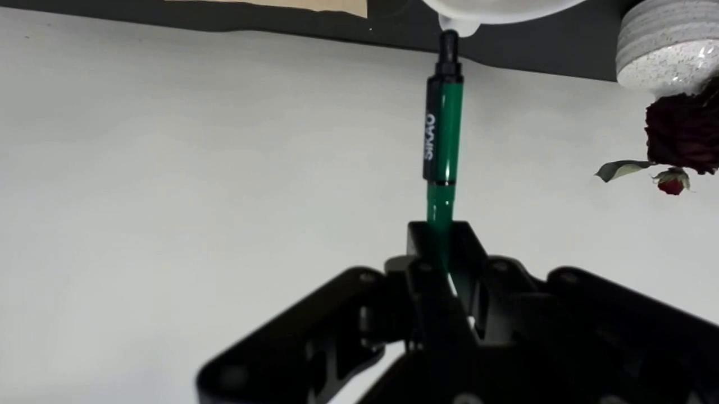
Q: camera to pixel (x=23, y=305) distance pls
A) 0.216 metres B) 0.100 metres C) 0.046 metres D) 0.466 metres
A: D
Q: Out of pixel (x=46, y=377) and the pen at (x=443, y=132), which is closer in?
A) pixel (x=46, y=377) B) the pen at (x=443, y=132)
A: B
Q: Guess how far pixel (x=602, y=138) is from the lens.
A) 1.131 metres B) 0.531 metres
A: B
